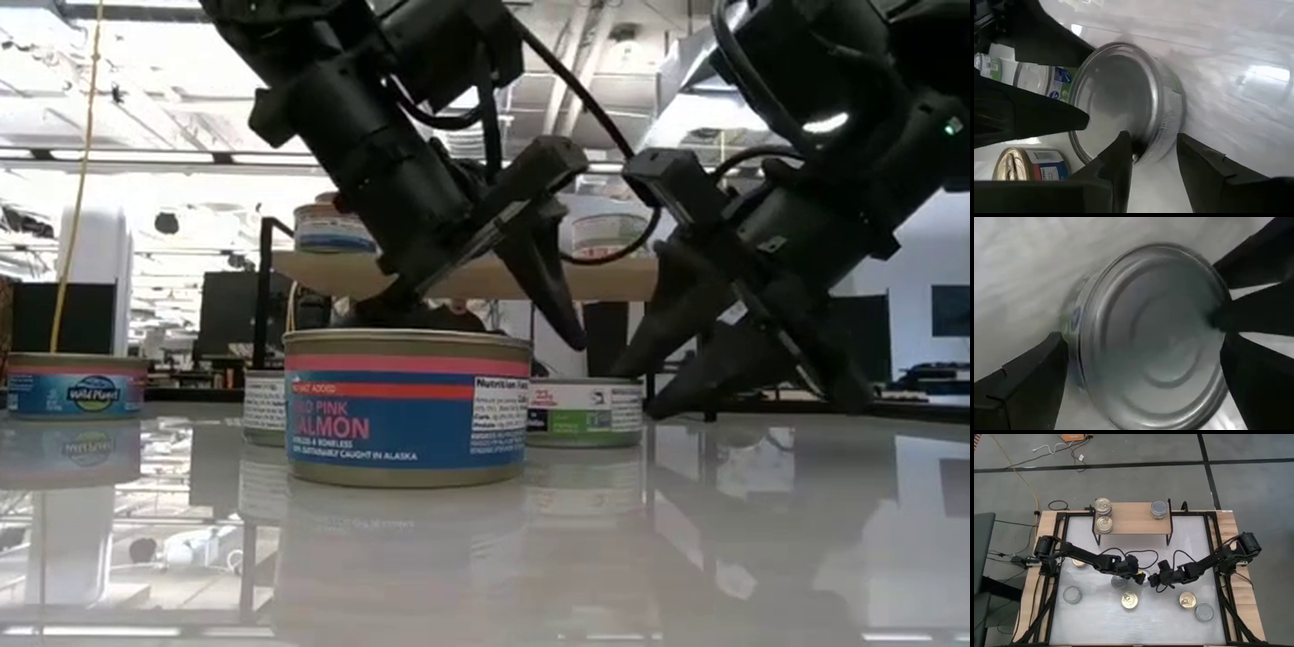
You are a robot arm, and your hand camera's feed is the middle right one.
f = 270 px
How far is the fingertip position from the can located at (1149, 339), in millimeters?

6

